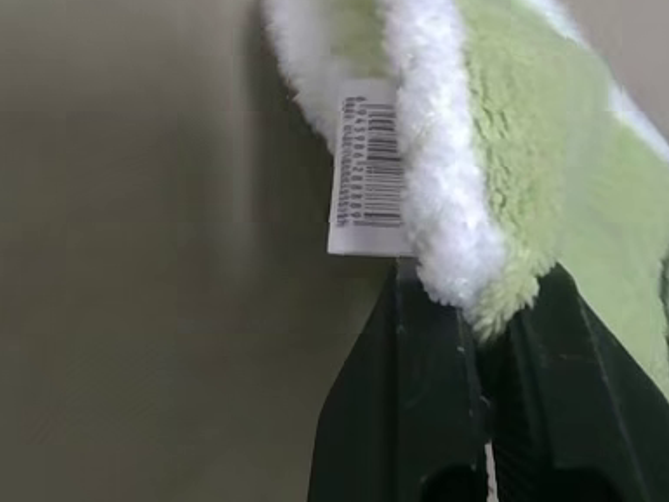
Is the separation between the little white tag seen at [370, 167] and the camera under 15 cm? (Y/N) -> Y
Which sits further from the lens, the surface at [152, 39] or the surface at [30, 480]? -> the surface at [152, 39]
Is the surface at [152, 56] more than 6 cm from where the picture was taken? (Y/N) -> Y
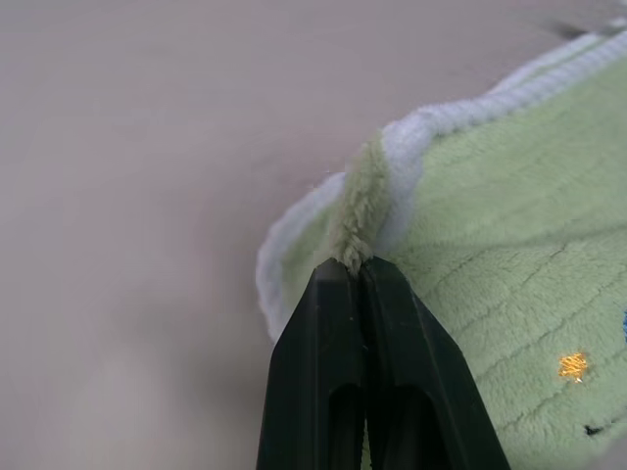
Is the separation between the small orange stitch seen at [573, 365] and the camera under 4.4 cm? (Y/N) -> N
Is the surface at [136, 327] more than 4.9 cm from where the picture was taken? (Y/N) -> Y
